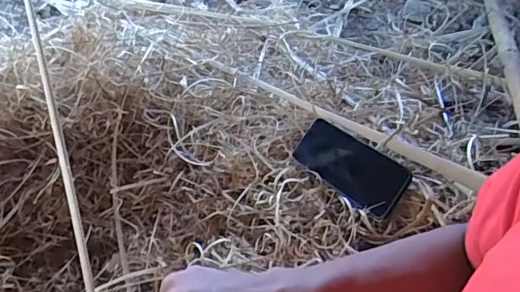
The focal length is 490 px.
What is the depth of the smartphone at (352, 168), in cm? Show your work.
Opposite edges: (301, 139), (400, 199)
Real size across the view ≈ 16.9 cm
Apparent size = √((400 − 301)² + (199 − 139)²) = 116 px
Depth = focal length × real size ÷ apparent size = 490 × 16.9 ÷ 116 = 71.4 cm
